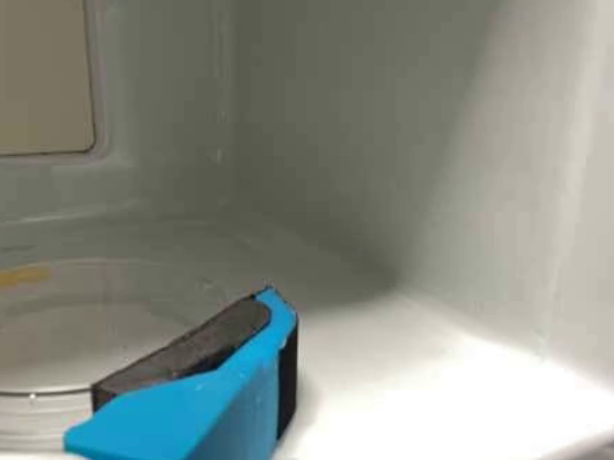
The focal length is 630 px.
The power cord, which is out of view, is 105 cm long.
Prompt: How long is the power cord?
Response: The power cord is 105 cm long.

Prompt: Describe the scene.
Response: The view is inside a pale, smooth-walled compartment that looks like a microwave interior, with a round clear glass plate on the left. A gripper finger reaches in from the bottom, and a beige panel is set into the wall at the upper left. Bright light falls on the floor at the right.

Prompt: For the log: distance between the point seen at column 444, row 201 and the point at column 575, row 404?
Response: roughly 0.079 m

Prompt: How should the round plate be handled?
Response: Grip it gently by the rim and keep it level, since it looks like glass and could chip or break.

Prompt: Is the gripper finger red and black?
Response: No, the coloured part of the gripper finger is blue, alongside the black.

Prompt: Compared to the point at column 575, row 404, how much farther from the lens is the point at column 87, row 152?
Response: by 0.148 m

